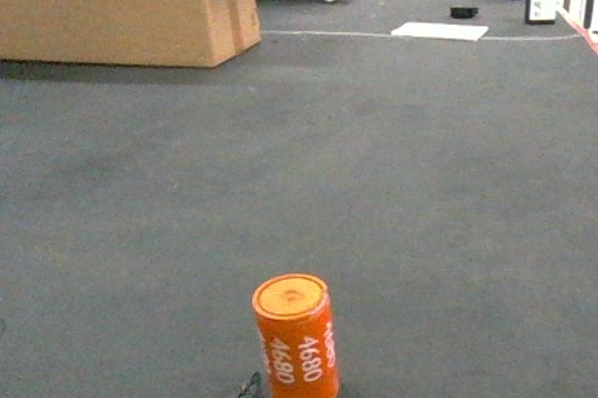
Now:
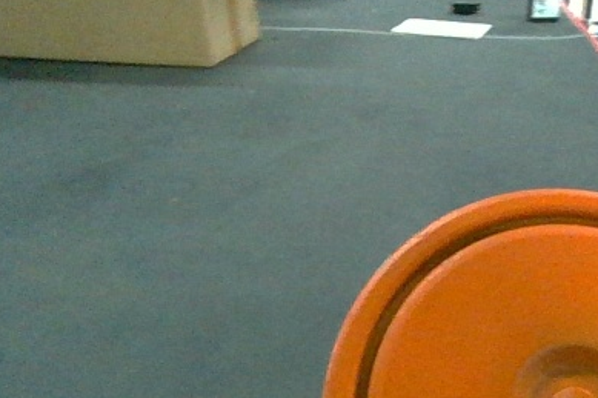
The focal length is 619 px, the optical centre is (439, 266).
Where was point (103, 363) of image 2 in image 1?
[104, 332]
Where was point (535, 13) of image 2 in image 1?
[532, 15]
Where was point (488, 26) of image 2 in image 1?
[485, 29]
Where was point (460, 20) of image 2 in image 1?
[458, 23]
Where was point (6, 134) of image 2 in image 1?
[12, 129]
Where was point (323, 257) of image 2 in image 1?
[320, 236]
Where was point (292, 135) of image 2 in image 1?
[291, 128]
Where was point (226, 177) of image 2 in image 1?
[226, 166]
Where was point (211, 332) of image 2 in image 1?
[209, 304]
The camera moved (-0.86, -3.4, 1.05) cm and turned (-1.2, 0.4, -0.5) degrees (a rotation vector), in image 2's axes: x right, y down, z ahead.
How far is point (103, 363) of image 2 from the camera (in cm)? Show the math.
In image 1: (104, 332)
Lens distortion: small
Corrected for the turn = (104, 332) rotated by (1.2, -0.4, 0.5) degrees = (99, 316)
Disparity in y = 316 - 363 = -47 px
Pixels from centre = 316 - 266 = 50 px
Depth = (focal length * move down - pixels from centre * move ahead) / disparity = (619 * (-3.4) - 50 * 1.05) / (-47) = (-2104.6 - 52.5) / (-47) = -2157.1 / (-47) = 45.9 cm
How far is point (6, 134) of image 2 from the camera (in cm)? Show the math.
In image 1: (12, 129)
Lens distortion: small
Corrected for the turn = (12, 129) rotated by (1.2, -0.4, 0.5) degrees = (5, 111)
Disparity in y = 111 - 134 = -23 px
Pixels from centre = 111 - 266 = -155 px
Depth = (focal length * move down - pixels from centre * move ahead) / disparity = (619 * (-3.4) - (-155) * 1.05) / (-23) = (-2104.6 - (-162.75)) / (-23) = -1941.85 / (-23) = 84.4 cm
